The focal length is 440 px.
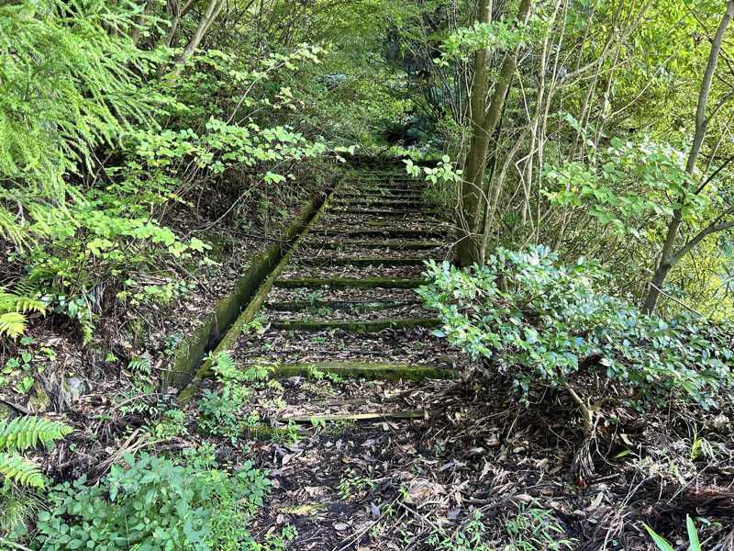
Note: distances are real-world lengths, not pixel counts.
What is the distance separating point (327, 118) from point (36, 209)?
16.4 ft

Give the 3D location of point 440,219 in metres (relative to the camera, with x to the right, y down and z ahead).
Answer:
(1.19, -0.89, 7.00)

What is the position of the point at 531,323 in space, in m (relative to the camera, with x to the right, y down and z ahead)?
(1.05, 0.31, 2.78)

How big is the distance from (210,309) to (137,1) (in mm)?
2971

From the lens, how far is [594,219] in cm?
470

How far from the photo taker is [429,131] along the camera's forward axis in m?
10.8

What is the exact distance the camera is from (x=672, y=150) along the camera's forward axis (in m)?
2.50

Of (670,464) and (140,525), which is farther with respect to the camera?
(670,464)

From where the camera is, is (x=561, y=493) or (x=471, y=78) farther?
(x=471, y=78)

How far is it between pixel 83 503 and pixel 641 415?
9.17 ft

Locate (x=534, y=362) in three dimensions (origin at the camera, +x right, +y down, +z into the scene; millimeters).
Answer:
(892, 462, 2318)

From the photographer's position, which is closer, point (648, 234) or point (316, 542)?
point (316, 542)

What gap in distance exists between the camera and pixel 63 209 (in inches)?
81.8

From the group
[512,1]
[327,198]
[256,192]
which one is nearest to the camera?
[512,1]

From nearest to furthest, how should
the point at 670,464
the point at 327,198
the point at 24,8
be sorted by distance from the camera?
1. the point at 24,8
2. the point at 670,464
3. the point at 327,198

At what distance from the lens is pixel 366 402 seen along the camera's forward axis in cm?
324

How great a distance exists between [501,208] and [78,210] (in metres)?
3.96

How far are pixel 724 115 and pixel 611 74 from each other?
164cm

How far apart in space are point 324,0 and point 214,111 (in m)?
3.35

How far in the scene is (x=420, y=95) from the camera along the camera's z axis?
8.65m

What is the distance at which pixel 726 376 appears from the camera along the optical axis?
2.16m

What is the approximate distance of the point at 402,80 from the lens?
28.3ft

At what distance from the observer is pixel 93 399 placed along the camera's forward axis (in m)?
2.76
